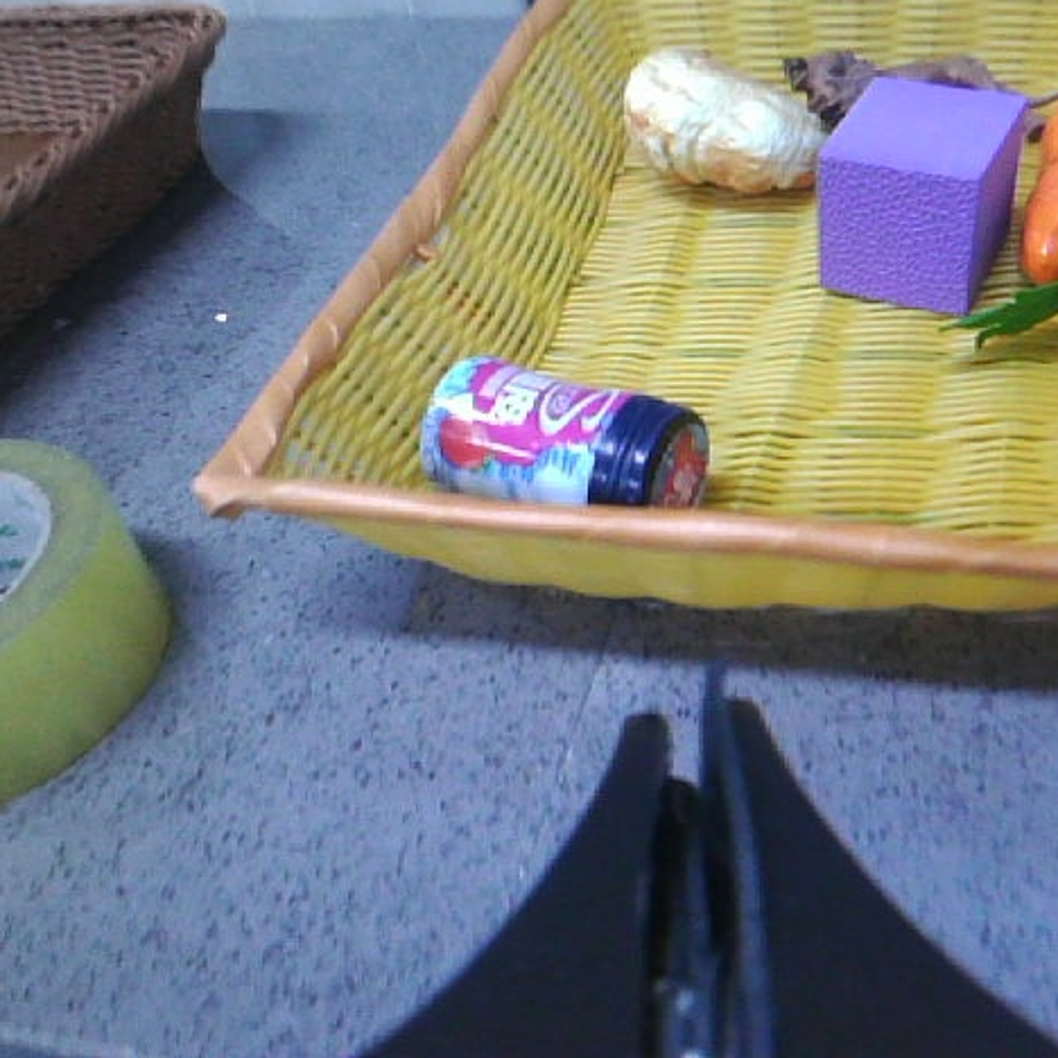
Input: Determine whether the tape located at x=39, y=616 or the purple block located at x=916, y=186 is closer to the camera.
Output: tape
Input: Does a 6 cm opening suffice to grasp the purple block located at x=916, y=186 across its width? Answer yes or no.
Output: No
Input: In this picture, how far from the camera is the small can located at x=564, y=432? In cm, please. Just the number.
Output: 32.2
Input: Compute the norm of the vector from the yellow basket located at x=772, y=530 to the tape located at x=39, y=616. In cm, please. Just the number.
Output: 19.5
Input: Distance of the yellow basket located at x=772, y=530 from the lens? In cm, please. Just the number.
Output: 26.7
